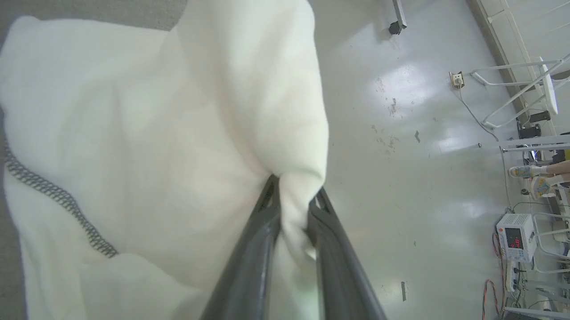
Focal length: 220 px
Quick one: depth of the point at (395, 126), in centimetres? 102.2cm.
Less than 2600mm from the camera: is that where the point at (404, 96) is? yes
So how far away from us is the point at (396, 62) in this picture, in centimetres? Around 114.1cm.
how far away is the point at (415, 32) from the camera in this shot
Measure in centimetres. Around 135.2cm.
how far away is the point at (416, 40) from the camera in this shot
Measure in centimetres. It's about 133.5cm away.
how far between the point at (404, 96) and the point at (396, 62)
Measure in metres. Somewhere around 0.188m.
